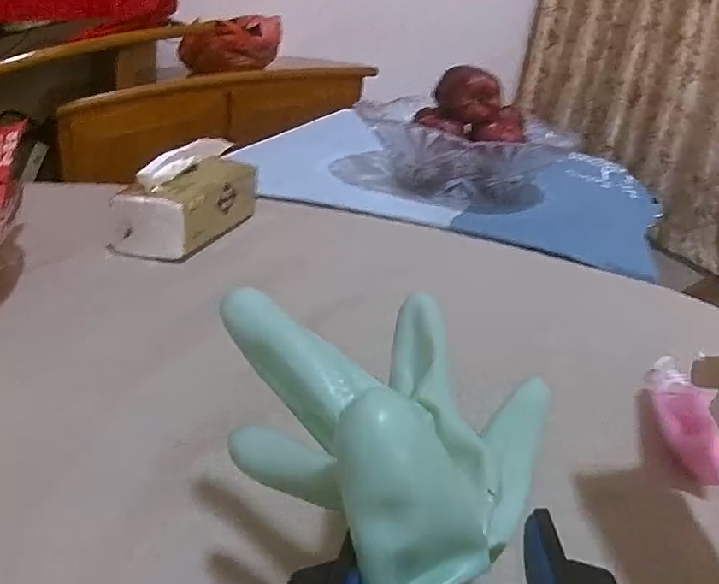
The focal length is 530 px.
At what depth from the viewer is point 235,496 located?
0.220m

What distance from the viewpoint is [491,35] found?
82.55 inches

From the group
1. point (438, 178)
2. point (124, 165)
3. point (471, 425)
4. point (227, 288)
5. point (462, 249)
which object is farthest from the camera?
point (124, 165)

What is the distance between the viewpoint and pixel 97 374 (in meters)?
0.292

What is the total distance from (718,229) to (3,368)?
7.395ft

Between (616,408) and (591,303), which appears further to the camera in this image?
(591,303)

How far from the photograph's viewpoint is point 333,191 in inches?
22.84

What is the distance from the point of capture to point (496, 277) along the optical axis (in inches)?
16.51

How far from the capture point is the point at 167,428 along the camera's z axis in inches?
10.05

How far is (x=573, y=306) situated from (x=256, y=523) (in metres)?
0.291

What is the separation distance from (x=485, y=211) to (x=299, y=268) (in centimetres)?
23.8

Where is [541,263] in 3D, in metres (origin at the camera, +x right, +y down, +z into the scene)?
(0.160, -0.028, 0.450)

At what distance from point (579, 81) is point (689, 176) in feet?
2.163

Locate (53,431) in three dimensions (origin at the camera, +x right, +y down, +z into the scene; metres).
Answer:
(-0.173, 0.066, 0.249)

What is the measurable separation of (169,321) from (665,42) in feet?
7.255

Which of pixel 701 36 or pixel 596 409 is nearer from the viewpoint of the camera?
pixel 596 409

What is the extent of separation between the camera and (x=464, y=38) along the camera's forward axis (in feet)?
6.629

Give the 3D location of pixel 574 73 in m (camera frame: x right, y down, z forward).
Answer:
(0.910, -1.038, 2.118)

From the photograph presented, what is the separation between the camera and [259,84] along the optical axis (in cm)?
119.2

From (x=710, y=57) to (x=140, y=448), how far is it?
7.407 feet

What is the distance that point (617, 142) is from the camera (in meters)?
2.031

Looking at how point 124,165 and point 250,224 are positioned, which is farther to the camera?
point 124,165

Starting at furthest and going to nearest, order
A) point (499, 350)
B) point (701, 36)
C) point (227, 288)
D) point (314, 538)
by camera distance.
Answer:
point (701, 36)
point (227, 288)
point (499, 350)
point (314, 538)
